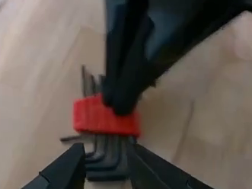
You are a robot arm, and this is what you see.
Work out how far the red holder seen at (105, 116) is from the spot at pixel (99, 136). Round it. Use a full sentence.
Taking depth into account, the red holder seen at (105, 116) and the spot at pixel (99, 136) are 1 centimeter apart.
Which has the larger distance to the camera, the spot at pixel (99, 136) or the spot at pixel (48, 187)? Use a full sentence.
Measured from the camera, the farther of the spot at pixel (99, 136) and the spot at pixel (48, 187) is the spot at pixel (99, 136).
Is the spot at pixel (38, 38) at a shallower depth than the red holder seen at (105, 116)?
Nope
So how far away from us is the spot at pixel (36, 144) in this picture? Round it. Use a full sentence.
The picture puts the spot at pixel (36, 144) at a depth of 13 centimeters.
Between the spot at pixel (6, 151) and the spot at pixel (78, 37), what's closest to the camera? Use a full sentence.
Of the spot at pixel (6, 151) and the spot at pixel (78, 37), the one in front from the camera's view is the spot at pixel (6, 151).
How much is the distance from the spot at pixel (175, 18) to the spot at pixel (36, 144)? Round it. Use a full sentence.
Measured in 3D, the distance from the spot at pixel (175, 18) to the spot at pixel (36, 144) is 9 centimeters.
